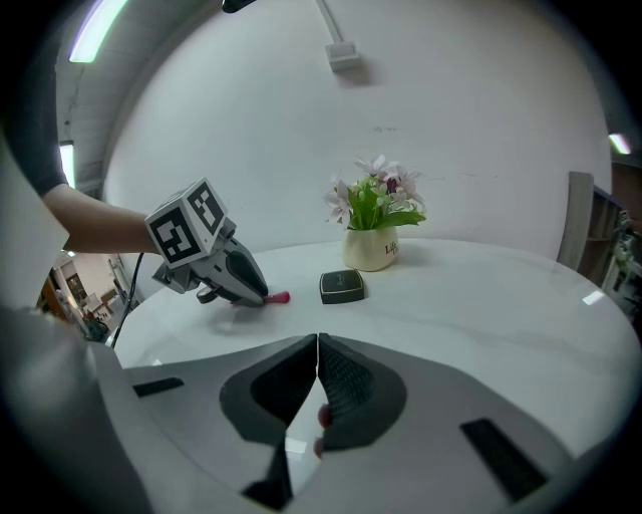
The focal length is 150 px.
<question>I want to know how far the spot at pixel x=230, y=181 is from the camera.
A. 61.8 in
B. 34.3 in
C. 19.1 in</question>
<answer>C</answer>
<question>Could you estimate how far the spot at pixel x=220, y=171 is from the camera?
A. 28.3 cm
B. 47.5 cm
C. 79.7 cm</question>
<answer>B</answer>
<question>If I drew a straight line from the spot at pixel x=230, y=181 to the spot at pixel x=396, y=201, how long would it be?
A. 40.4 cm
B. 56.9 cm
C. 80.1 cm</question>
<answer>B</answer>
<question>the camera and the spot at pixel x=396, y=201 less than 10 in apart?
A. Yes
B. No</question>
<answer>A</answer>
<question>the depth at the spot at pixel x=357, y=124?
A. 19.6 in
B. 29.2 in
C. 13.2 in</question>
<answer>C</answer>
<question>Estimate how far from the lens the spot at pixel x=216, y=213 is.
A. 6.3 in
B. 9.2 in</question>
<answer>A</answer>
